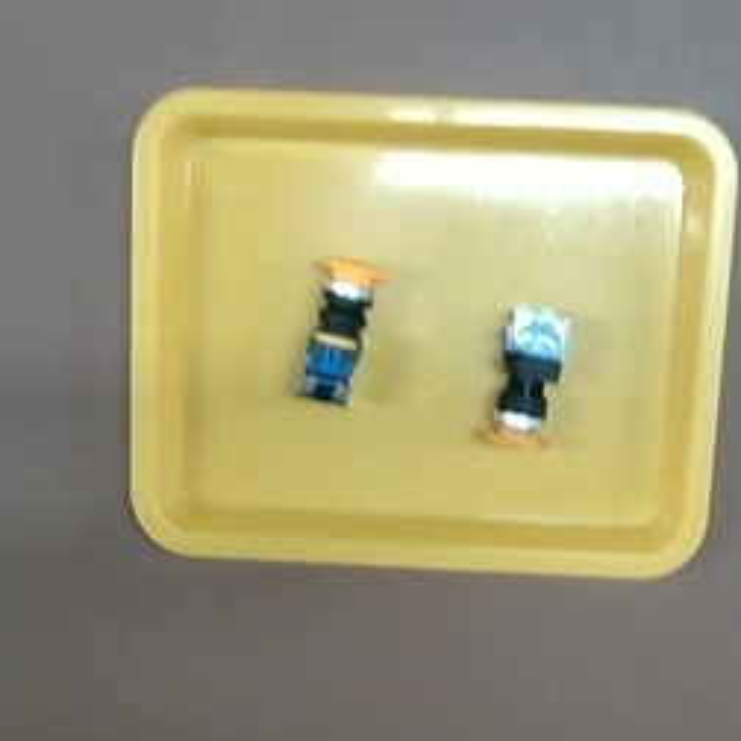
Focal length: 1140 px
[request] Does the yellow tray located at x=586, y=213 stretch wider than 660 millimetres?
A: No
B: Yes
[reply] A
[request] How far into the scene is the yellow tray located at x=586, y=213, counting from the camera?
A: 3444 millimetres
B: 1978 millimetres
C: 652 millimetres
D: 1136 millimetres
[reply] C
